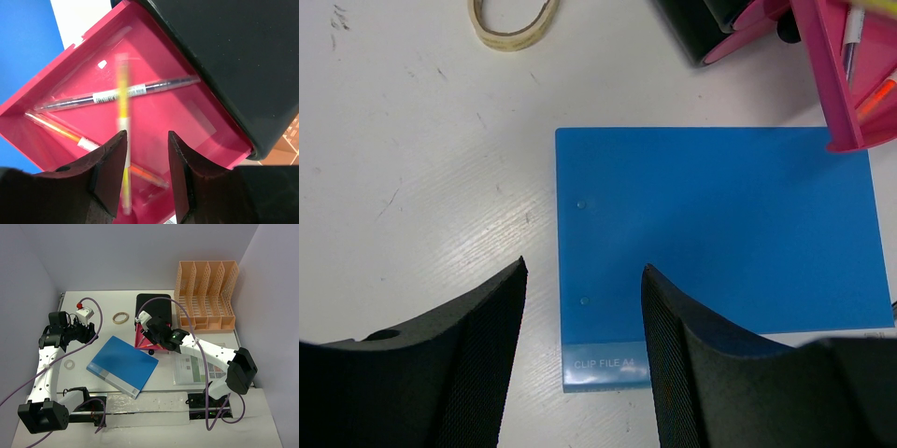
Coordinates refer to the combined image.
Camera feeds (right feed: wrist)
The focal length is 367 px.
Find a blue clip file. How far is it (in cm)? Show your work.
Pixel: (709, 234)
Endpoints: (558, 260), (882, 250)
Span in pixels = √((882 − 558)² + (260 − 250)²) = 324 px
True span ≈ 31.6 cm
Distance = focal length × true span / span in pixels = 367 × 31.6 / 324 = 35.8 cm
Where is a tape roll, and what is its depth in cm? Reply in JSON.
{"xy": [513, 19], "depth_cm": 34.7}
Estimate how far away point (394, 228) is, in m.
0.330
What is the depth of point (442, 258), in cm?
33.3
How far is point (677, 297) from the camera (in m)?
0.105
